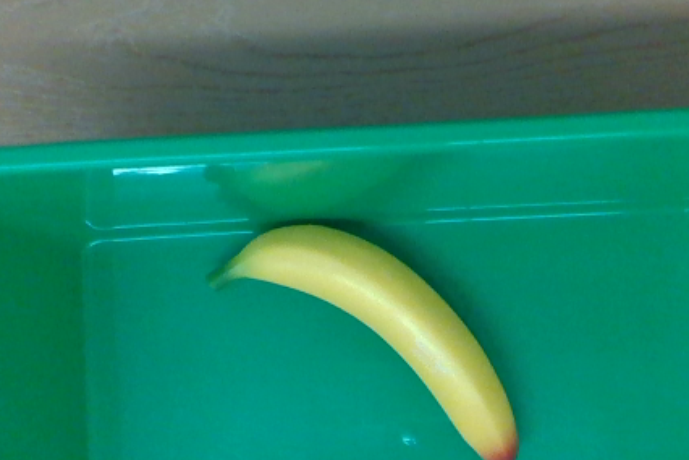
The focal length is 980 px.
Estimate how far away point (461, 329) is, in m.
0.50
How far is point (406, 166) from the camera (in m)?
0.43
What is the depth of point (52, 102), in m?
0.54
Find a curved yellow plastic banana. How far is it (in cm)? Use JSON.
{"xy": [330, 264], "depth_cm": 49.7}
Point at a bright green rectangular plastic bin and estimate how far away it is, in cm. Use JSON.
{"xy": [160, 455], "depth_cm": 53.1}
